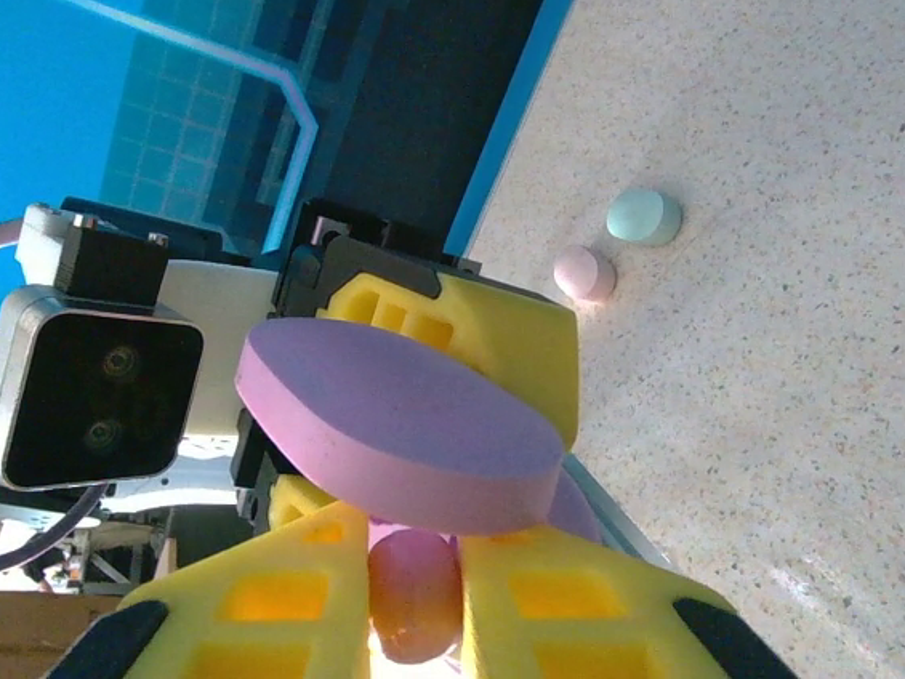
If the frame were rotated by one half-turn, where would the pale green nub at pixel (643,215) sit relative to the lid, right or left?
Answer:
left
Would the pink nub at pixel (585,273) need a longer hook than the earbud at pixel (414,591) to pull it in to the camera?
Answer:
yes
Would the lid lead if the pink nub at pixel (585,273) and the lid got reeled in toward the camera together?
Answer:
yes
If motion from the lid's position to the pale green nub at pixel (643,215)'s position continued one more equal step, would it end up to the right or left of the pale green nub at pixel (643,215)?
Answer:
right
